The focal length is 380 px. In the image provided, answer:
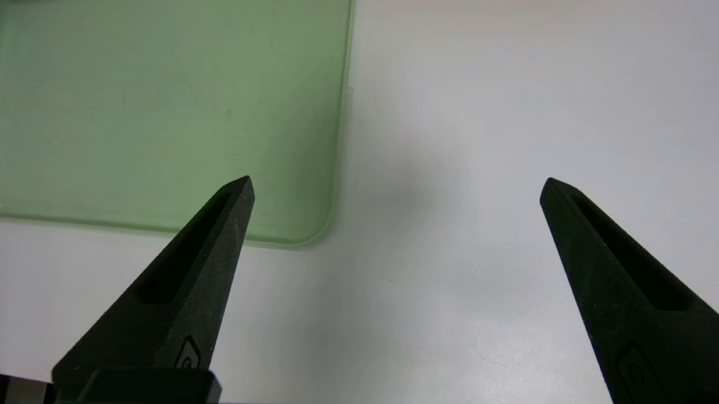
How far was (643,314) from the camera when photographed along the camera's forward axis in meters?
0.069

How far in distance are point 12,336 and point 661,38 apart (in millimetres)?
613

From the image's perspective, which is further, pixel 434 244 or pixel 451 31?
pixel 451 31

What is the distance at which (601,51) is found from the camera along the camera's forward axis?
0.292m

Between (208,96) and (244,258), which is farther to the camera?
(208,96)

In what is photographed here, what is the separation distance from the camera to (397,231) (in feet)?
0.985

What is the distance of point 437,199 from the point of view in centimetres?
29.8

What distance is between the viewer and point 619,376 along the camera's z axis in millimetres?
75

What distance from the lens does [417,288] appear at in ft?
0.954

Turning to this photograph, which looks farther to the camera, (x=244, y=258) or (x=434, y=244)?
(x=244, y=258)

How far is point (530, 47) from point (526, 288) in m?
0.191

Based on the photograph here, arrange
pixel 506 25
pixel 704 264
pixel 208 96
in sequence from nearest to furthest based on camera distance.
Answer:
pixel 704 264, pixel 506 25, pixel 208 96

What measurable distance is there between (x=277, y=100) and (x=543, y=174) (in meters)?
0.228

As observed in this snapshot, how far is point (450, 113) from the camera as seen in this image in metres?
0.306

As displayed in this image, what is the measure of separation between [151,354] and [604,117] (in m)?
0.327

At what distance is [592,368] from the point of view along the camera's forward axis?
261mm

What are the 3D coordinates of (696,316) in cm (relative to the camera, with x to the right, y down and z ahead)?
(6.2, 2.1, 6.7)

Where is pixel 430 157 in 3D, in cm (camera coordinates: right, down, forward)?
(5.7, -3.5, 30.4)

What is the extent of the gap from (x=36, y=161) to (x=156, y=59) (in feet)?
0.514

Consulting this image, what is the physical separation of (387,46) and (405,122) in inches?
2.78

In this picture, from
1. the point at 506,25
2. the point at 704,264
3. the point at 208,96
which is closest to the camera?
the point at 704,264

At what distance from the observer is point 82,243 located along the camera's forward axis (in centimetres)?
35.1

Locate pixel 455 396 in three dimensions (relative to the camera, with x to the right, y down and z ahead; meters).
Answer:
(0.071, 0.144, 0.274)
